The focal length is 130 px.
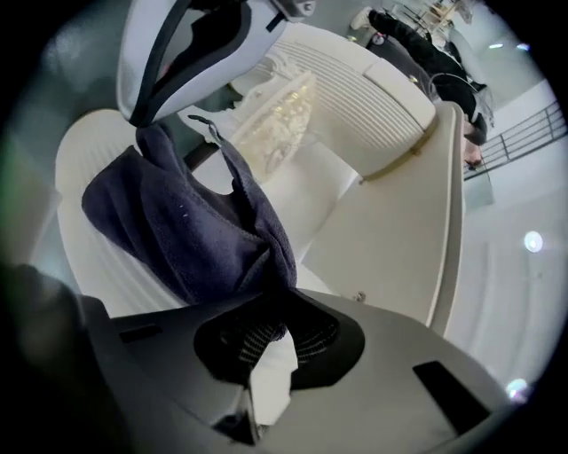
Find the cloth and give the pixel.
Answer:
(177, 222)

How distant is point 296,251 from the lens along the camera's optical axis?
1.883 feet

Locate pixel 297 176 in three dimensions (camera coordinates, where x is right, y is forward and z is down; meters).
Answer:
(0.066, 0.643, -0.235)

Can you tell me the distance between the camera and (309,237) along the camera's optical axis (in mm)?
598

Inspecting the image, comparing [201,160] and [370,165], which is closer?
[370,165]

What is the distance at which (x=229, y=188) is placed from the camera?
565 millimetres

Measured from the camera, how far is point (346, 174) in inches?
27.99

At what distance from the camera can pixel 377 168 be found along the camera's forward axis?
38.1cm

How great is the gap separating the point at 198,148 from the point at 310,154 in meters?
0.59

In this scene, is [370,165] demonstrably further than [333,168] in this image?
No

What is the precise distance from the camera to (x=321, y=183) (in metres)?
0.67

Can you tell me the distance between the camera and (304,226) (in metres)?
0.60

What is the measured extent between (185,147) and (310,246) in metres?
0.74

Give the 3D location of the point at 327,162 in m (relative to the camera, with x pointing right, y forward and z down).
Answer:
(0.241, 0.699, -0.347)

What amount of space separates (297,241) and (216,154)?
572 mm

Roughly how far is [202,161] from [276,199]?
0.40 m

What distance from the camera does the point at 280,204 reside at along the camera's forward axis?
599 mm
